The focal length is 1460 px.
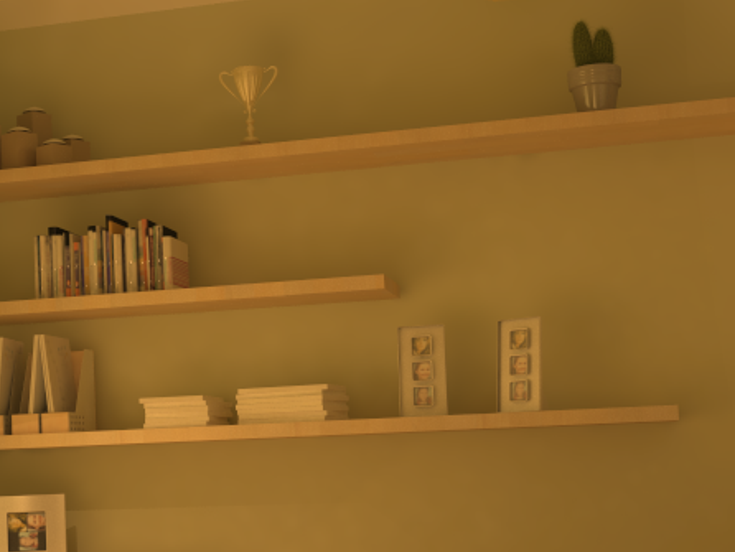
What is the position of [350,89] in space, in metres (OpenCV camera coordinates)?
(-0.06, -0.56, 4.49)

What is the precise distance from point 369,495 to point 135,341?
2.86 feet

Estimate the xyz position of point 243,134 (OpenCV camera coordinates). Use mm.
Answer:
(-385, -438, 4529)

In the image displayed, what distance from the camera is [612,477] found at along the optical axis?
13.9 feet

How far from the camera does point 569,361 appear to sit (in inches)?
169

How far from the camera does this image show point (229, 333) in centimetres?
446

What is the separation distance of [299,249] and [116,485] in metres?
0.93

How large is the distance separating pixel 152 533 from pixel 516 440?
1.14 meters

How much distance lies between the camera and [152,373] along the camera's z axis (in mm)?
4492

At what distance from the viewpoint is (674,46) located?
14.2 feet

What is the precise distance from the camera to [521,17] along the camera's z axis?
4.43 m

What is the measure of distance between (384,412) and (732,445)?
976 mm

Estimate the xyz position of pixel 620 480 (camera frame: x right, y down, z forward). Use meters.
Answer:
(0.71, 0.58, 4.23)

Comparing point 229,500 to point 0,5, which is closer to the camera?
point 229,500

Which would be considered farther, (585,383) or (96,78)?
(96,78)

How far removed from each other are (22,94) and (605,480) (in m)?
2.18

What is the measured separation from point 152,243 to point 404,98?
0.87 meters

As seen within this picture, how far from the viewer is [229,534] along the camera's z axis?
4.39 metres

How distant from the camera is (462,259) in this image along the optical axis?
4374 mm

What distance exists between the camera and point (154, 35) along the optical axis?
462 centimetres

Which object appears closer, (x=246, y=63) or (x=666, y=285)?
(x=666, y=285)
